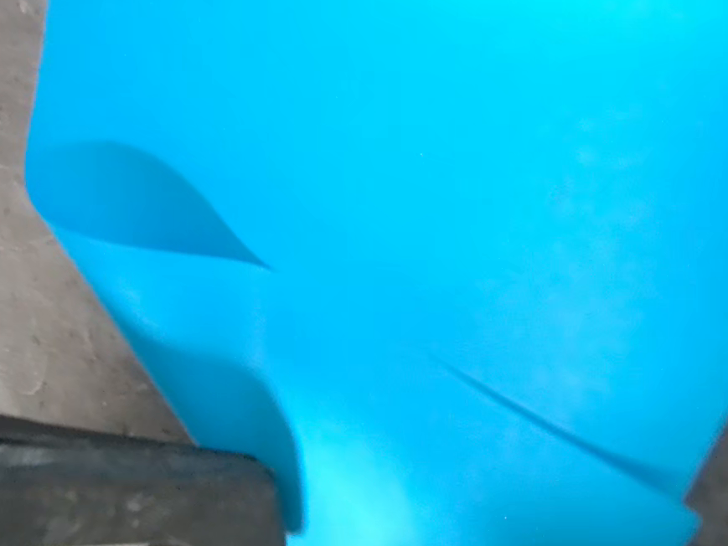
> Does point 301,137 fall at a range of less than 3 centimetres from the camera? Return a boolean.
False
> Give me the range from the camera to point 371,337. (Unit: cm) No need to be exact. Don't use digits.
Seven centimetres.
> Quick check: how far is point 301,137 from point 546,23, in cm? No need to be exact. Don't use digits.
Three centimetres.
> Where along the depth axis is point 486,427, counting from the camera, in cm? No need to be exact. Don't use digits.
Seven centimetres.
